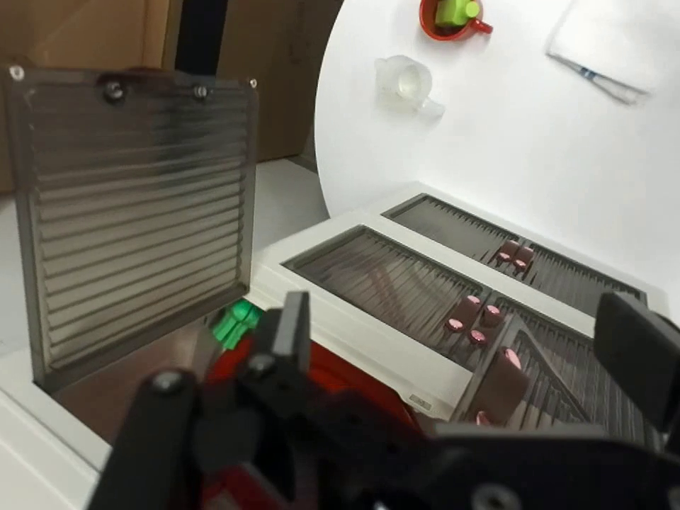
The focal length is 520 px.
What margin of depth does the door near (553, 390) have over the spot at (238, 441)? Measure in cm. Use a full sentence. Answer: From the camera, the door near (553, 390) is more distant than the spot at (238, 441) by 37.2 cm.
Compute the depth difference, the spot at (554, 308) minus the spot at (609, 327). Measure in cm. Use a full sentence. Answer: The depth of the spot at (554, 308) exceeds that of the spot at (609, 327) by 49.3 cm.
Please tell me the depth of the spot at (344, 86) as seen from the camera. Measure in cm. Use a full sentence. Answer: The spot at (344, 86) lies at roughly 104.1 cm from the camera.
